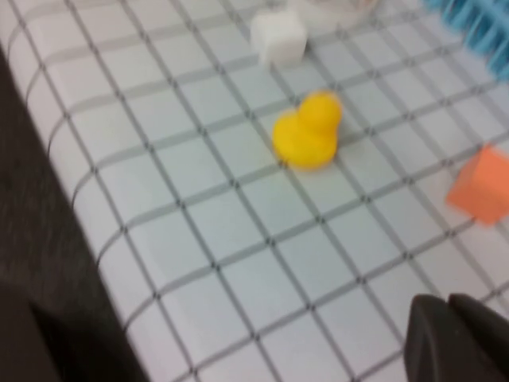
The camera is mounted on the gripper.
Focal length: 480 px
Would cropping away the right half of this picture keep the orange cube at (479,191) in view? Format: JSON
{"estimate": "no"}
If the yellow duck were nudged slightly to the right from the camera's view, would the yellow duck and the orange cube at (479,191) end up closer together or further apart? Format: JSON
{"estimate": "closer together"}
